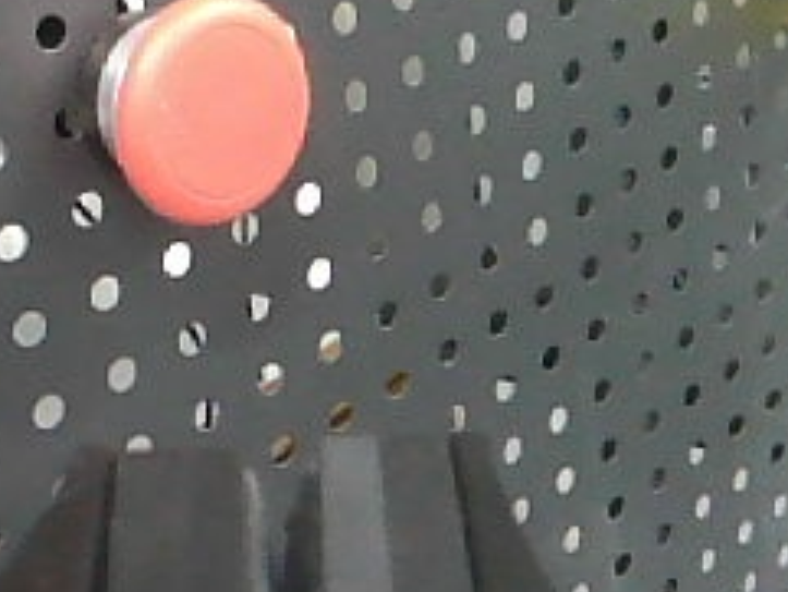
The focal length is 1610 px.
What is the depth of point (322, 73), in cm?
31.3
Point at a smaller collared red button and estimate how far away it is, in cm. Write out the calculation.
Pixel: (207, 106)
Opposite edges: (96, 107), (308, 107)
Size in pixels = 308 - 96 = 212 px
Real size ≈ 3.6 cm
Distance = focal length × real size / size in pixels = 1610 × 3.6 / 212 = 27.3 cm
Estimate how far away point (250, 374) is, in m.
0.313
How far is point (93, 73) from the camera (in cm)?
27.8
